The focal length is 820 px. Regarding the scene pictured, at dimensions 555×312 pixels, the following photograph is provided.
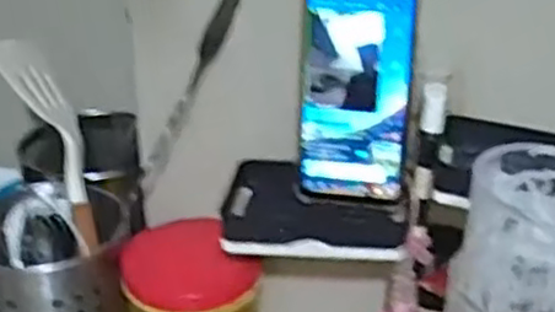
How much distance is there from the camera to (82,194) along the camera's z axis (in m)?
0.656

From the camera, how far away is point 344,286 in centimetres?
71.7

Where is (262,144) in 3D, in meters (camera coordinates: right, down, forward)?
(-0.011, -0.008, 0.595)

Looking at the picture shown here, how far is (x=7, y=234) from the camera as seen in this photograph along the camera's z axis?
663 mm

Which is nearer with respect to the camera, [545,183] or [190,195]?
[545,183]

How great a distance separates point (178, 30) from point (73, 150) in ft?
0.481

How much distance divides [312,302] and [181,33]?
0.918 ft

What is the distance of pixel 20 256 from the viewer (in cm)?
66.6

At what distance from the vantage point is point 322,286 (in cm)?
72.2

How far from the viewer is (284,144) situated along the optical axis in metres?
0.589

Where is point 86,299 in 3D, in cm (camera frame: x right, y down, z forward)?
(-13.4, 10.1, 59.0)

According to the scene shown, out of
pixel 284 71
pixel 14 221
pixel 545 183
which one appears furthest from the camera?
pixel 14 221

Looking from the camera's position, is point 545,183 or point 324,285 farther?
point 324,285

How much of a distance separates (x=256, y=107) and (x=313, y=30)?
77 mm

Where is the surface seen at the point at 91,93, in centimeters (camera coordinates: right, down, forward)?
(-23.0, -7.7, 104.8)

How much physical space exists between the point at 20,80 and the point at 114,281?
6.57 inches

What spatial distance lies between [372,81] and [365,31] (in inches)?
1.32

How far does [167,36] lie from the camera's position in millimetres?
579

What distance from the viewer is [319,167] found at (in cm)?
57.6

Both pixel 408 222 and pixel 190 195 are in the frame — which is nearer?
pixel 408 222

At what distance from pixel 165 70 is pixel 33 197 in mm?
161

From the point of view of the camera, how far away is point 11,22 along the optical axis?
974 mm

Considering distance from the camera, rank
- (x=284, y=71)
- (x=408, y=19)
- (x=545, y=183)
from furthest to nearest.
(x=284, y=71) > (x=408, y=19) > (x=545, y=183)
